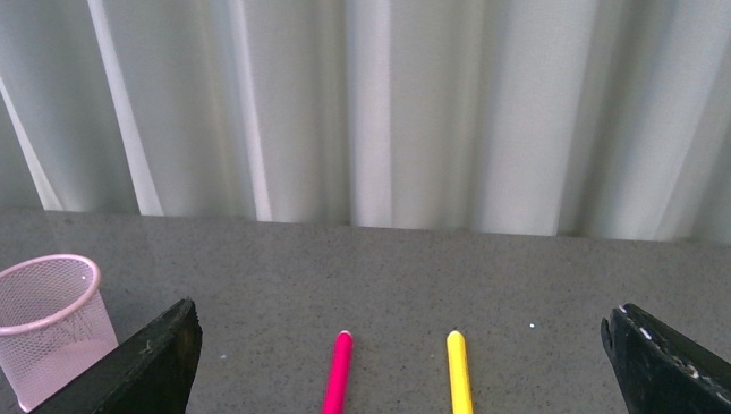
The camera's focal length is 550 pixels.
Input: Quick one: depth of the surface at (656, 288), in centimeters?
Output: 54.4
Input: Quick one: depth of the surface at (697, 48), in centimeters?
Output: 50.6
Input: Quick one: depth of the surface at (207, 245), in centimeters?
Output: 61.8
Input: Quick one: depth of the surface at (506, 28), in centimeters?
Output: 52.4
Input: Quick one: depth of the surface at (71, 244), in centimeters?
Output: 62.1
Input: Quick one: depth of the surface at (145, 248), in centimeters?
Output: 61.0
